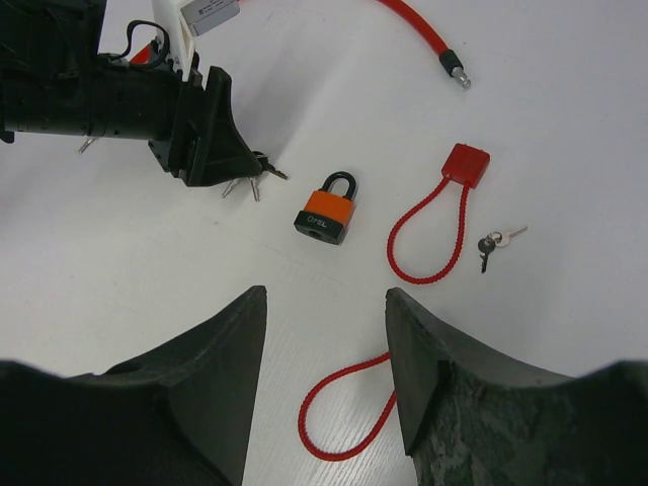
What's the straight-line gap from fingertip to the key at (487, 245)?
About 242mm from the key at (487, 245).
Would the padlock at (325, 218) remain out ahead of the end effector after it moves 100mm forward? Yes or no?
Yes.
Please check if the fingers are aligned to the padlock at (325, 218) within 50mm. Yes or no?
No.
